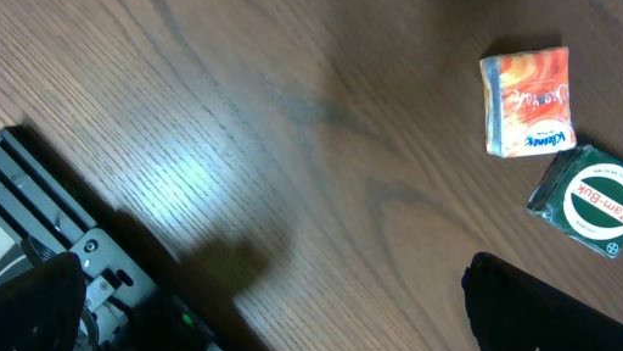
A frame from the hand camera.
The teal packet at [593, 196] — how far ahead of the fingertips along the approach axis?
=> approx. 16.5 cm
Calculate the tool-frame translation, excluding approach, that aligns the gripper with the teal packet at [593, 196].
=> 23.3 cm right / 9.0 cm down
